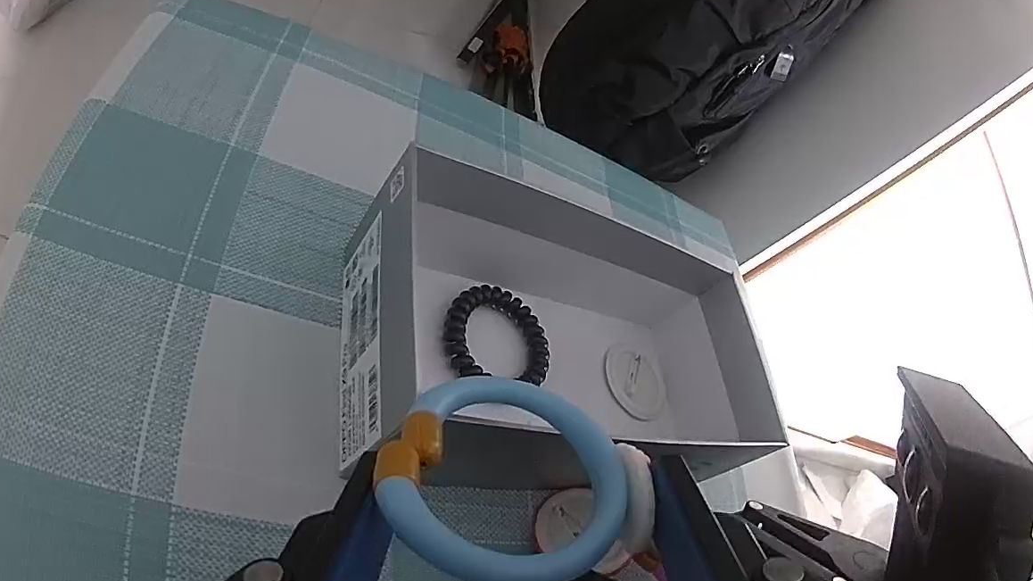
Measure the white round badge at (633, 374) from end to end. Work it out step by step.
Real size ~ 4.0 cm
Opposite edges: (629, 347), (641, 421)
Size in pixels = sqrt((641 - 629)**2 + (421 - 347)**2) = 75 px
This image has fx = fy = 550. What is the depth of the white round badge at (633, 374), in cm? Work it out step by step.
Distance from the camera = focal length * real size / size in pixels = 550 * 4.0 / 75 = 29.3 cm
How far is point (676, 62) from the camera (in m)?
0.493
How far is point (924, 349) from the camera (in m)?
0.728
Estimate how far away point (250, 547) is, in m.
0.143
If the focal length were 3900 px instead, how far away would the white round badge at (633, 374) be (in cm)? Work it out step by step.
Distance from the camera = focal length * real size / size in pixels = 3900 * 4.0 / 75 = 208.0 cm
